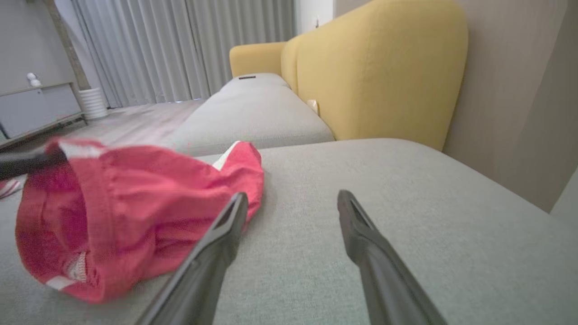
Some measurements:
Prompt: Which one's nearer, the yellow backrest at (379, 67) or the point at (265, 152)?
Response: The point at (265, 152), I think.

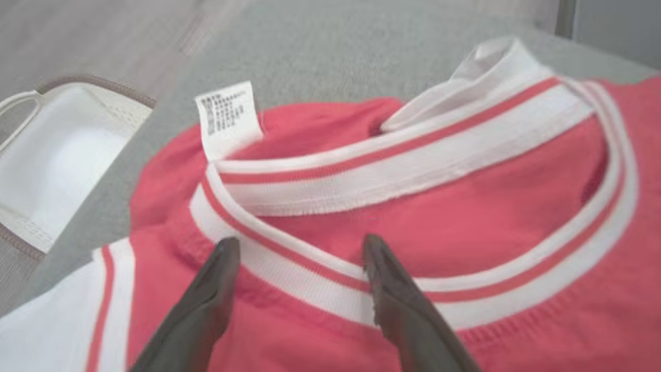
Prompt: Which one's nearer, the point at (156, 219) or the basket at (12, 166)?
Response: The point at (156, 219), I think.

